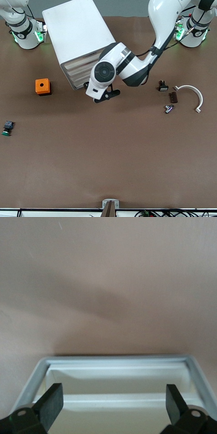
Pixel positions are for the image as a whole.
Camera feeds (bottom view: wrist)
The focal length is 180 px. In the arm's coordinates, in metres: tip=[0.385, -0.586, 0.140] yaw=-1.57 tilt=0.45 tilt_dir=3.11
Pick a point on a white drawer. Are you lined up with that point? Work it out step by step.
White drawer: pixel (115, 363)
Going straight down, the gripper lands at: (119, 319)
Offset right in the image ≈ -0.011 m
Offset up in the image ≈ -0.080 m
Image right, in the arm's axes = (cos(yaw), sin(yaw)) = (cos(-1.57), sin(-1.57)) = (0.001, -1.000)
Image up, in the arm's axes = (-sin(yaw), cos(yaw)) = (1.000, 0.001)
Move = offset right * image right + offset up * image up = -0.011 * (0.001, -1.000) + (-0.080) * (1.000, 0.001) = (-0.080, 0.011) m
Target = tip + move = (0.385, -0.586) + (-0.080, 0.011) = (0.305, -0.575) m
Distance to move = sqrt((-0.080)^2 + 0.011^2) = 0.081 m
Lined up (within 0.02 m)? 0.081 >= 0.02, so no
